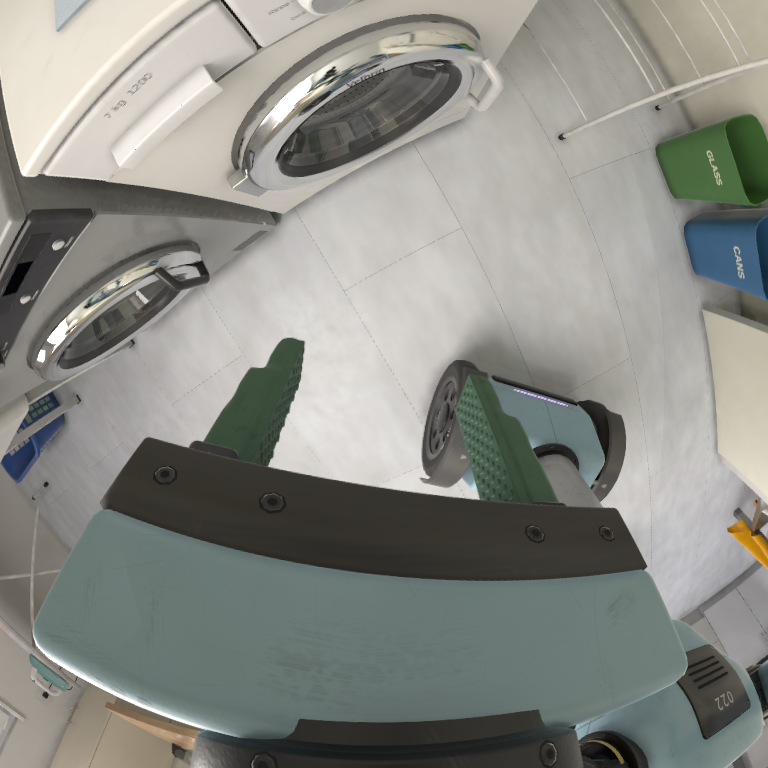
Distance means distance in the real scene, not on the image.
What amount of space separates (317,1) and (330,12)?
1.01 inches

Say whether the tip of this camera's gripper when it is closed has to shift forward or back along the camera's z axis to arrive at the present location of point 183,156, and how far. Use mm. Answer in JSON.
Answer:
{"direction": "forward", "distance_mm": 180}

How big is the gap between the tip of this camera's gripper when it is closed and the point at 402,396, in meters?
0.994

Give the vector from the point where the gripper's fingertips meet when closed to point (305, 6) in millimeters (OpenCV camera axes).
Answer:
(-64, -305, 16)

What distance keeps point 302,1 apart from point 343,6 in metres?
0.040

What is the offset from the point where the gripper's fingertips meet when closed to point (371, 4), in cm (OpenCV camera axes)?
(-1.3, -37.8, 5.9)

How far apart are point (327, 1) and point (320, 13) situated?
0.015 metres

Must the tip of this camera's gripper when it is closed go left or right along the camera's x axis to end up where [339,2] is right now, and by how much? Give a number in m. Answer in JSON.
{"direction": "left", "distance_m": 0.037}

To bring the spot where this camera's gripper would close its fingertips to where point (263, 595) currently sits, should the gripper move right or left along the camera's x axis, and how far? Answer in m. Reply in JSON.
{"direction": "left", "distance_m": 0.017}

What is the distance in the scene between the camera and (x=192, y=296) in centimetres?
103.1

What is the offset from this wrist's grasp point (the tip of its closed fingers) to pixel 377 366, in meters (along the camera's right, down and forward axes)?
(-0.020, -0.051, 0.955)

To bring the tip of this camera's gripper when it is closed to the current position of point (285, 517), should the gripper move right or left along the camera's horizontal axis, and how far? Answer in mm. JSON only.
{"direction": "left", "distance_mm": 16}

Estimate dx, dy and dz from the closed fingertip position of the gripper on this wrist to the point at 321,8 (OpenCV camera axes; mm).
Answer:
(-52, -309, 22)

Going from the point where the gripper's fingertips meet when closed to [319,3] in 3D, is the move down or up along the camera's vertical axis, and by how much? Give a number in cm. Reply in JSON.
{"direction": "up", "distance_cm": 30.6}

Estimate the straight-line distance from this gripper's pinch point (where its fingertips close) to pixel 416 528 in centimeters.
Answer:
9.8

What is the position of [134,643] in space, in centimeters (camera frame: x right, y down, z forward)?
(-3.1, 3.3, 2.9)

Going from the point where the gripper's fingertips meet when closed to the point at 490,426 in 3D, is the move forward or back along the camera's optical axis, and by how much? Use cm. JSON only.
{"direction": "back", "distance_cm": 3.3}

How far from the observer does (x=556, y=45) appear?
0.677 metres

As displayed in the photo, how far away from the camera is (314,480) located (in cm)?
6.4

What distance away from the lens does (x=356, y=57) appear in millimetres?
273
